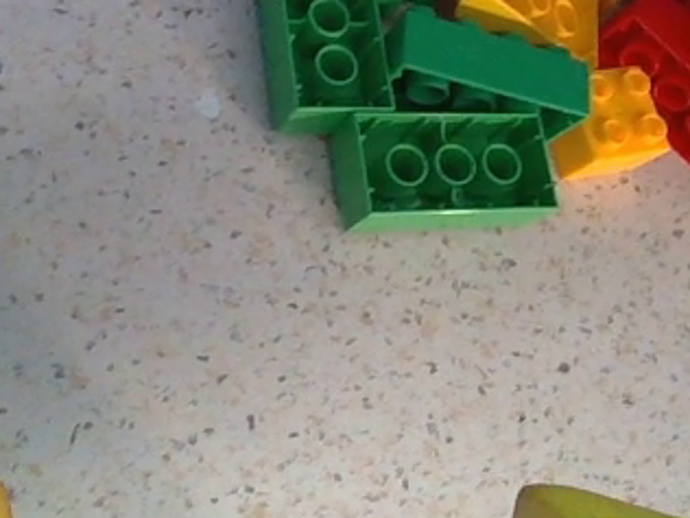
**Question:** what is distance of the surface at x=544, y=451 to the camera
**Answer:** 26.9 centimeters.

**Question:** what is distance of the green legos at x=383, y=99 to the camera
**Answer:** 25.5 centimeters.

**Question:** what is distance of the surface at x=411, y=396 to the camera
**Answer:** 25.7 centimeters.

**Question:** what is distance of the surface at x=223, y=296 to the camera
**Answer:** 24.3 centimeters.

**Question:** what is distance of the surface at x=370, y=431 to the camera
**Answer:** 25.0 centimeters.

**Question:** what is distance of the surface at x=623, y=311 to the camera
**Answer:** 29.3 centimeters.

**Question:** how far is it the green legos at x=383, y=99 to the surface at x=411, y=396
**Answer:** 8.8 centimeters.

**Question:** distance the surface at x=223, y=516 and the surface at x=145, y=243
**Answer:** 7.8 centimeters.

